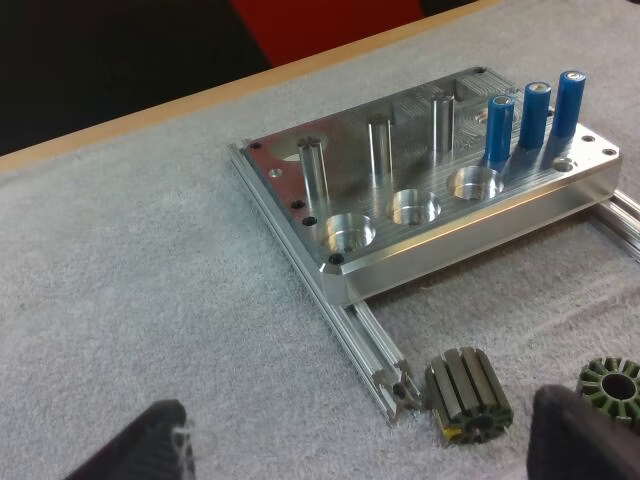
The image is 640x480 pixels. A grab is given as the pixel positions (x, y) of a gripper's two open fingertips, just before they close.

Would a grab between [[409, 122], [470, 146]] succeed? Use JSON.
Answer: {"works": true}

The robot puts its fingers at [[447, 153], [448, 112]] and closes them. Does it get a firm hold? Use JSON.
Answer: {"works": true}

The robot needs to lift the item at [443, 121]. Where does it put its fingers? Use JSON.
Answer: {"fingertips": [[417, 133], [468, 131]]}

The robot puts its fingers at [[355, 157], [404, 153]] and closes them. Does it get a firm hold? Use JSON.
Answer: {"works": true}

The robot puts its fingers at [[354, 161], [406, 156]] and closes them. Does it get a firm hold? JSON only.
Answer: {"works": true}

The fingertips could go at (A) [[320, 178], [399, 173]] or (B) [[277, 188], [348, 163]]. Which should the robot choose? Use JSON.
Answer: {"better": "B", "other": "finger_hits_object"}

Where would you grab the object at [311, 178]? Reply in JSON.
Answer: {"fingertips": [[288, 182], [340, 174]]}

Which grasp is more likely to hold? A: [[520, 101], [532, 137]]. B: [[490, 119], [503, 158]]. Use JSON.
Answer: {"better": "B", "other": "slips"}

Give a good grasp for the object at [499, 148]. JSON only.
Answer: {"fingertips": [[477, 120], [525, 154]]}

